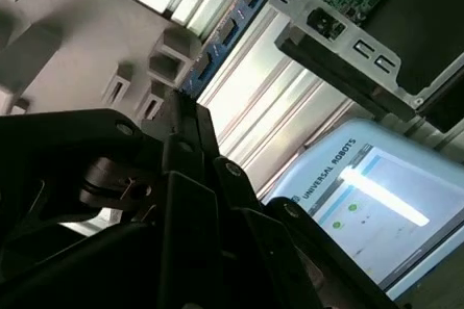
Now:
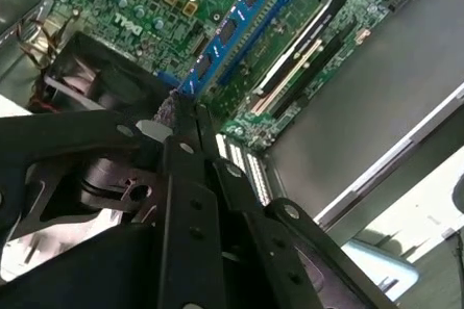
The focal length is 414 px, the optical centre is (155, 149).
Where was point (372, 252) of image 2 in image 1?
[460, 169]
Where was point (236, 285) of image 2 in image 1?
on the gripper
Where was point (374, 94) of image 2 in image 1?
out of view
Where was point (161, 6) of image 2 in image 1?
out of view
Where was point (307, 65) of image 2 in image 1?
out of view
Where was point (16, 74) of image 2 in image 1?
out of view
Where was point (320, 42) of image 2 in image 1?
out of view
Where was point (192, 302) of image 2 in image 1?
on the gripper
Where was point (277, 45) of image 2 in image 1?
out of view
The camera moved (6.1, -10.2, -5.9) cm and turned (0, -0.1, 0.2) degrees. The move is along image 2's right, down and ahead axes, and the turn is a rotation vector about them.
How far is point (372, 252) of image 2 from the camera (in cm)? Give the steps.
Match in image 1: (460, 169)
Lens distortion: too large to triangulate
Estimated depth ≈ 47.5 cm
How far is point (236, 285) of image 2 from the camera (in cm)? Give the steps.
Match in image 1: it moves with the camera, so can't triangulate
Estimated depth ≈ 8.7 cm
